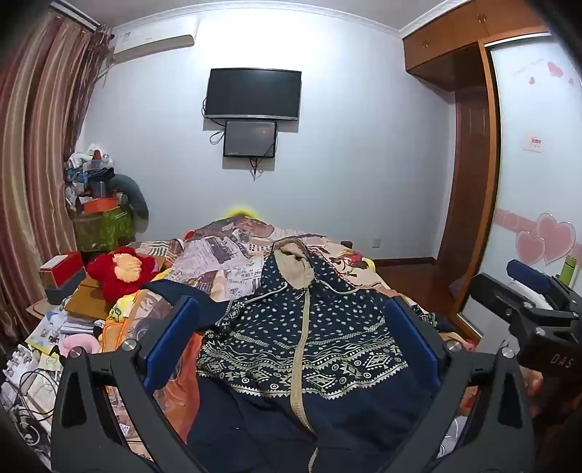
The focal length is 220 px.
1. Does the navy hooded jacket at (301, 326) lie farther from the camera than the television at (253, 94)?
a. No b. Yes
a. No
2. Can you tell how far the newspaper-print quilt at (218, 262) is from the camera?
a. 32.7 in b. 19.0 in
a. 32.7 in
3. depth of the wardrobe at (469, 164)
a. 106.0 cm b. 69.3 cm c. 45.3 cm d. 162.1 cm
d. 162.1 cm
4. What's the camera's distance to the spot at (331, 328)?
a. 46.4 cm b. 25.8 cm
a. 46.4 cm
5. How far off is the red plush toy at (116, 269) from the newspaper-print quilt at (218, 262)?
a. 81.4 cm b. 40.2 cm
b. 40.2 cm
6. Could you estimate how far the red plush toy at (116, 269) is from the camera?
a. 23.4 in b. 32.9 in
a. 23.4 in
